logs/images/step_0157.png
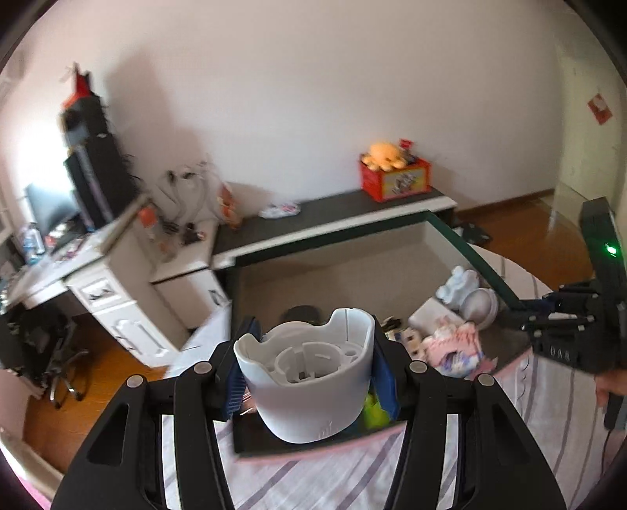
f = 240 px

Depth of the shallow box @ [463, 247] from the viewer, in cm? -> approximately 24.4 cm
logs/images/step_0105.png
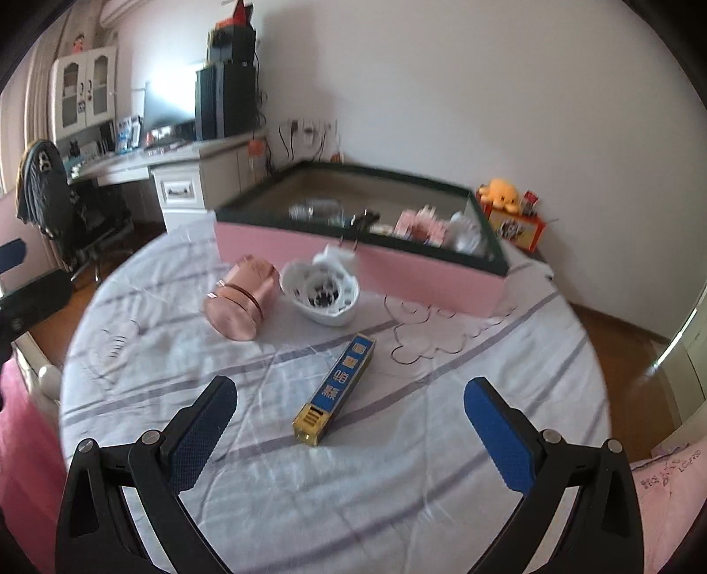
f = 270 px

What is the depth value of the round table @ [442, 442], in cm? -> approximately 14.0 cm
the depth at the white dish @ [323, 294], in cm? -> approximately 20.2 cm
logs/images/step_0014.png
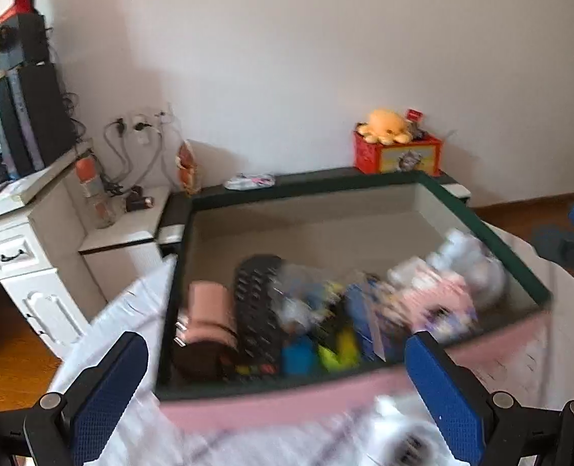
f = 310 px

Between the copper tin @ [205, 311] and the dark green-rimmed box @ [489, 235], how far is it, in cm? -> approximately 24.5 cm
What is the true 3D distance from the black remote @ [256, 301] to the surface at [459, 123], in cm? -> approximately 150.9 cm
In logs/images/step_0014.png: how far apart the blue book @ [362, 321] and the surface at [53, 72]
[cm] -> approximately 126.5 cm
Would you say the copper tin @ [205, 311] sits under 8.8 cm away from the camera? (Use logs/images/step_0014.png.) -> no
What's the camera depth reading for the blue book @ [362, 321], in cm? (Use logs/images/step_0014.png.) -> approximately 20.2 cm
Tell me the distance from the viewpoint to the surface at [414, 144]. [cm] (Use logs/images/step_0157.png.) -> approximately 117.7 cm
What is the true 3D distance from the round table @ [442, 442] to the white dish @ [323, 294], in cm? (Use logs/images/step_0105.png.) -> approximately 13.2 cm
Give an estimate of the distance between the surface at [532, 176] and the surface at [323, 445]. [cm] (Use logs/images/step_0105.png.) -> approximately 145.8 cm
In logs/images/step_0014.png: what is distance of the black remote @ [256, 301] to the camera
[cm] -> approximately 24.4 cm
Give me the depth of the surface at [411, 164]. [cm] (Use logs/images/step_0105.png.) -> approximately 115.4 cm
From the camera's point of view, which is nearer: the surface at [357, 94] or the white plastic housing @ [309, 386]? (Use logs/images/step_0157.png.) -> the white plastic housing @ [309, 386]
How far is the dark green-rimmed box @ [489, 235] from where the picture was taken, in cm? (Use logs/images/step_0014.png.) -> approximately 23.9 cm
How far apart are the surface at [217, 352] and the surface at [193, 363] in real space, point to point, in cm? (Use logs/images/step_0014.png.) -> approximately 1.7 cm
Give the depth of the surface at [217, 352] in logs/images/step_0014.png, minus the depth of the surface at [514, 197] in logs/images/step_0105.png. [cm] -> -77.4 cm
